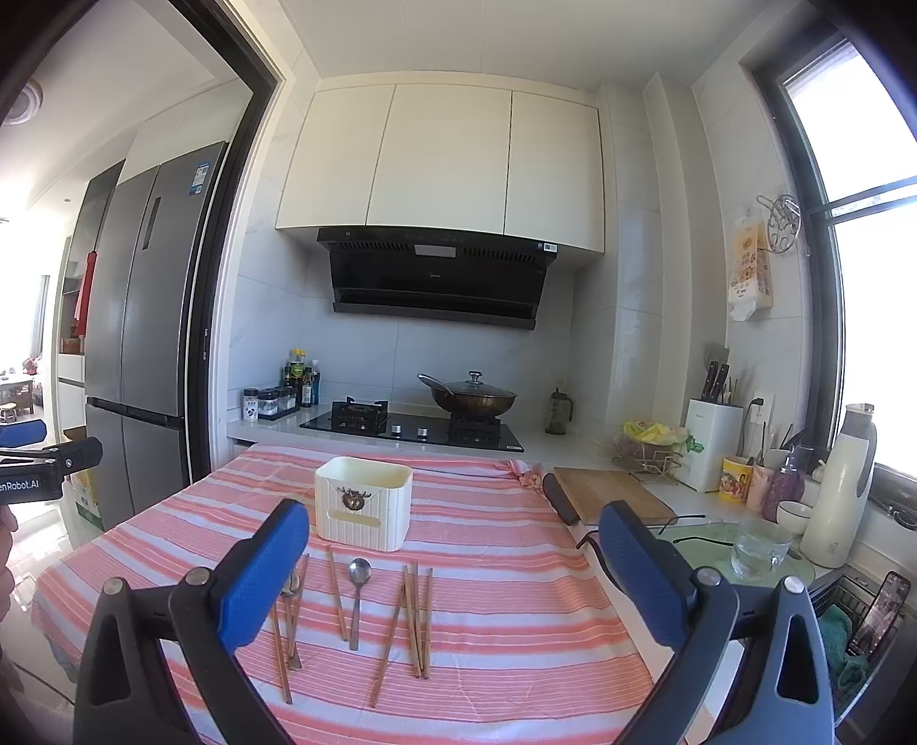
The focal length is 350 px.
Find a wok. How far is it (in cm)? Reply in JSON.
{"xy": [473, 399], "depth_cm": 118.2}
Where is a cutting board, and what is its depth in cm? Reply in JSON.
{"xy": [590, 490], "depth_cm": 74.3}
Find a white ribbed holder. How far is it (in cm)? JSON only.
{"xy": [361, 497], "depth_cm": 55.2}
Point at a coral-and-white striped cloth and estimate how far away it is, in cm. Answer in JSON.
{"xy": [533, 655], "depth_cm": 33.9}
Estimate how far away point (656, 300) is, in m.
1.04
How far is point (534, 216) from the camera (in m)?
1.13
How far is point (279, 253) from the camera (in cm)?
122.6
